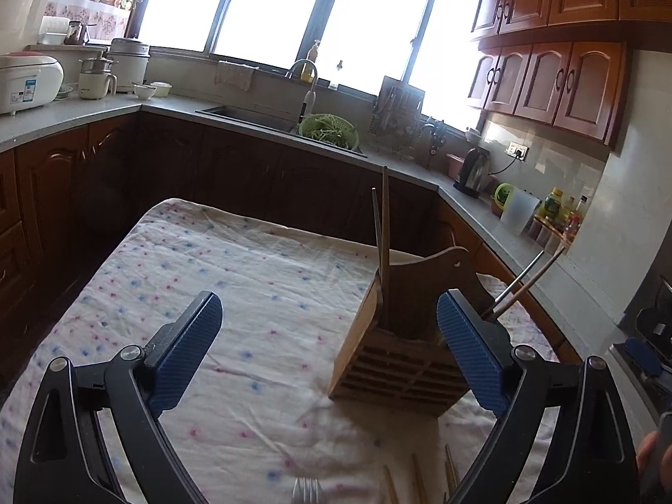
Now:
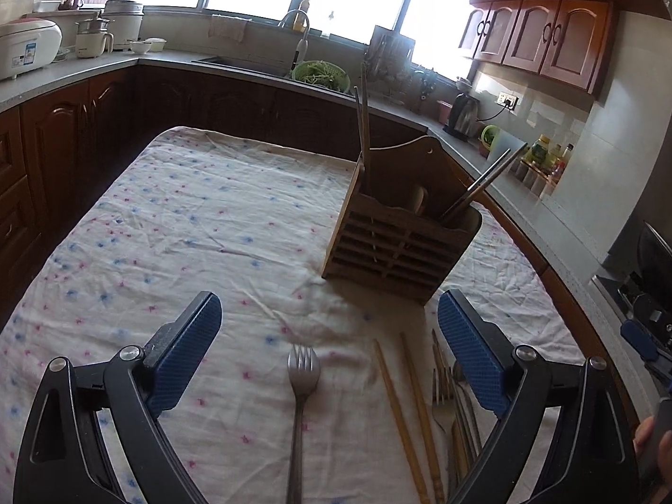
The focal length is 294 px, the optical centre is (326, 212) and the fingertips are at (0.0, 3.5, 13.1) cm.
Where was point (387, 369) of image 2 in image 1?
[396, 494]
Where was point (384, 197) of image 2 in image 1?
[402, 320]
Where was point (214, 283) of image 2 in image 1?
[209, 410]
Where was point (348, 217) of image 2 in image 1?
[362, 349]
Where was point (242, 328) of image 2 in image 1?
[242, 463]
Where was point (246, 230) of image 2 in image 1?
[245, 341]
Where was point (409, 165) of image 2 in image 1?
[432, 278]
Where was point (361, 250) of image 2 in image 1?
[374, 377]
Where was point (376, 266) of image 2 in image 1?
[389, 390]
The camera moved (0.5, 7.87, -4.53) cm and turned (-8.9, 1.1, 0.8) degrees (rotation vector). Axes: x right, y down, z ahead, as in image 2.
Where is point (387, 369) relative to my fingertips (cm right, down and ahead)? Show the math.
In image 1: (396, 494)
Lens distortion: too large to triangulate
Estimated depth: about 25.5 cm
Right of the camera: about 6.0 cm
Down from the camera: about 15.4 cm
Offset = (right, down, depth) - fingertips = (6.0, 15.4, 25.5) - (0.0, 3.5, 13.1) = (6.0, 11.9, 12.4) cm
Between the fingers? no
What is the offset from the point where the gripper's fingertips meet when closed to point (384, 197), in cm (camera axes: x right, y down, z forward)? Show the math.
In image 1: (402, 320)
Lens distortion: too large to triangulate
Estimated depth: about 34.2 cm
Right of the camera: about 6.9 cm
Down from the camera: about -1.7 cm
Offset = (right, down, depth) - fingertips = (6.9, -1.7, 34.2) - (0.0, 3.5, 13.1) = (6.9, -5.2, 21.1) cm
Between the fingers? no
